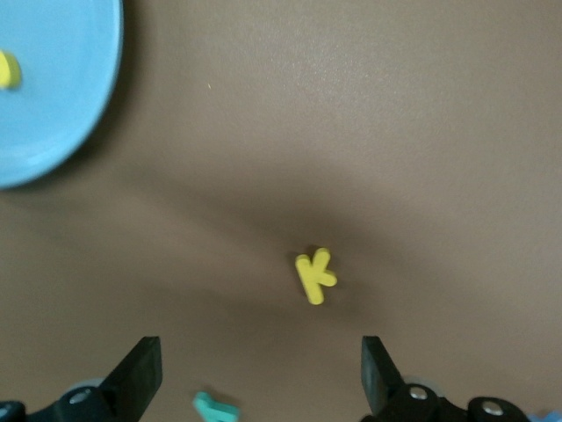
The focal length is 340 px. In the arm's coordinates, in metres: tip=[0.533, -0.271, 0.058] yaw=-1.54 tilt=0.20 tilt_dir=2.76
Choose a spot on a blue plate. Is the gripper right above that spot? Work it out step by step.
Blue plate: pixel (65, 43)
Going straight down, the gripper lands at: (275, 281)
Offset right in the picture: about -0.117 m
Offset up in the picture: about 0.150 m
Picture right, in the arm's axes = (cos(yaw), sin(yaw)) = (cos(-1.54), sin(-1.54)) = (0.031, -1.000)
Picture up, in the arm's axes = (-sin(yaw), cos(yaw)) = (1.000, 0.031)
Move = offset right * picture right + offset up * picture up = -0.117 * (0.031, -1.000) + 0.150 * (1.000, 0.031) = (0.146, 0.122) m
New position = tip + move = (0.533, -0.271) + (0.146, 0.122) = (0.679, -0.149) m
Length of the move = sqrt(0.146^2 + 0.122^2) = 0.190 m
Lined up (within 0.02 m)? 0.190 >= 0.02, so no
